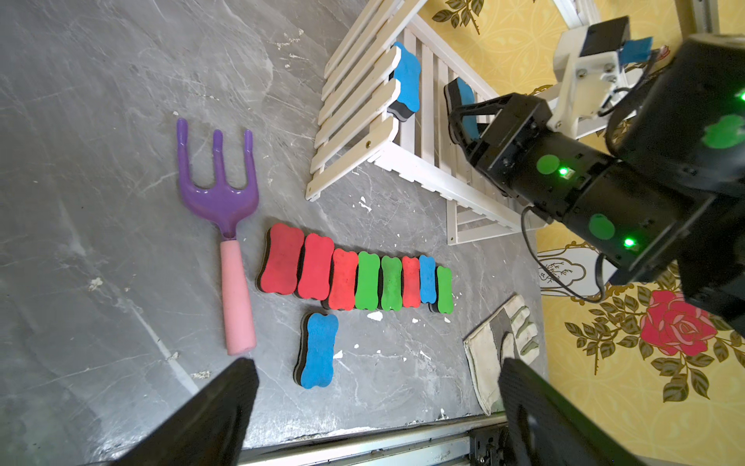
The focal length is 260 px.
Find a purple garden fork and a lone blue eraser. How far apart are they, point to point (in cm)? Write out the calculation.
Purple garden fork: pixel (220, 189), depth ~ 27.3 cm
Lone blue eraser: pixel (319, 350), depth ~ 29.0 cm
Difference in the image plane ~ 19.3 cm
Depth difference = 29.0 - 27.3 = 1.7 cm
Straight-line distance = sqrt(difference in the image plane**2 + depth difference**2) = sqrt(19.3**2 + 1.7**2) = 19.4 cm
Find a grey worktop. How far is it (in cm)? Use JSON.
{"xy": [101, 120], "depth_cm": 23.2}
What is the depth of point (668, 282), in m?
0.577
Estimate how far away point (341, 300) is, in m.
0.318
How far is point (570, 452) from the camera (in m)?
0.061
